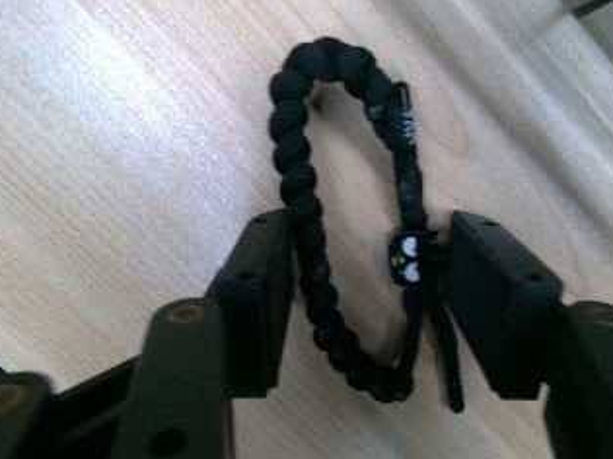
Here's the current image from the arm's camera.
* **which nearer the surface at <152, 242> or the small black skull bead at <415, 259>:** the small black skull bead at <415, 259>
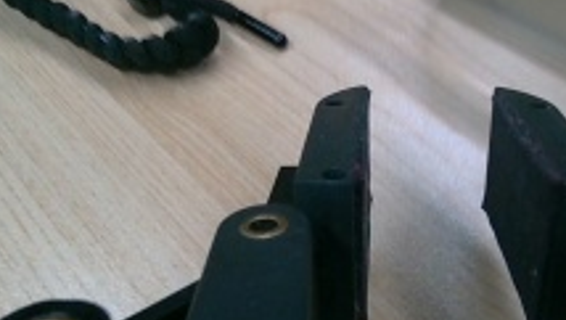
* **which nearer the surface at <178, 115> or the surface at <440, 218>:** the surface at <440, 218>
